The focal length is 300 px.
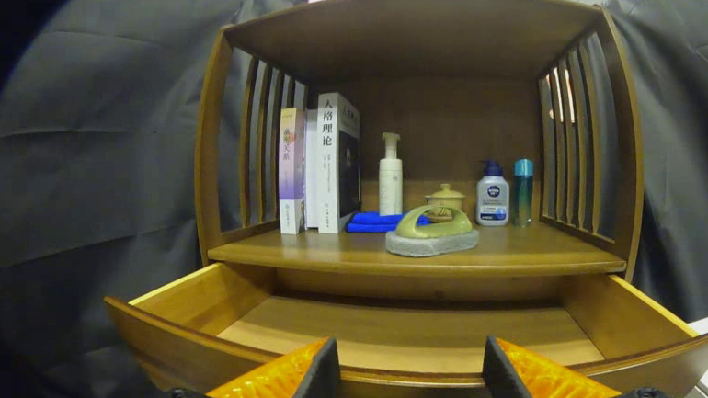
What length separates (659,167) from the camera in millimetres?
610

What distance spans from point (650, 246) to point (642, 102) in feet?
2.11

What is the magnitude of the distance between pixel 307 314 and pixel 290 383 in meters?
0.33

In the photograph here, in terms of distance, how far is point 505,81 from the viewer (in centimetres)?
56.6

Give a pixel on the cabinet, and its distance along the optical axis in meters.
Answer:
(417,142), 0.632 meters

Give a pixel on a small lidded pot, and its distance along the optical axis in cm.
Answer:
(447, 199), 52.7 cm

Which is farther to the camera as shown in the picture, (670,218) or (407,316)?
(670,218)

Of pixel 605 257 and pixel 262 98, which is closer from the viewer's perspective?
pixel 605 257

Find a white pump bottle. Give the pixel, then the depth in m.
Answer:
(392, 178), 0.546 m

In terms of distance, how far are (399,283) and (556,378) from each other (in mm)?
368

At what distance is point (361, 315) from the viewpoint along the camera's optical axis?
39.5 centimetres

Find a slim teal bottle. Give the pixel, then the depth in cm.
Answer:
(522,191), 49.2 cm

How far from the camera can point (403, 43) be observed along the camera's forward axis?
0.46 m

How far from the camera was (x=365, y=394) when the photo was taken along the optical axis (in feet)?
0.43

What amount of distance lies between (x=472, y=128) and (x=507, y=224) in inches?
9.83

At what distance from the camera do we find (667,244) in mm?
553

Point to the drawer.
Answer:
[410, 335]

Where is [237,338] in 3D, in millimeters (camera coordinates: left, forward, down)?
(162, 333, 199)

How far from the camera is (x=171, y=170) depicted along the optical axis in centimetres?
84.8

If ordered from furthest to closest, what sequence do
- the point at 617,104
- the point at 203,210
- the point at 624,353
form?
the point at 203,210 → the point at 617,104 → the point at 624,353

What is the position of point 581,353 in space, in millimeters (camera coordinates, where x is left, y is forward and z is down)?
(-248, 222, 198)

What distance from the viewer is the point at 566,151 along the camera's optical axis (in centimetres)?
40.9

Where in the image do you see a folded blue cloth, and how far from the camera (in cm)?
(373,222), 49.3 cm
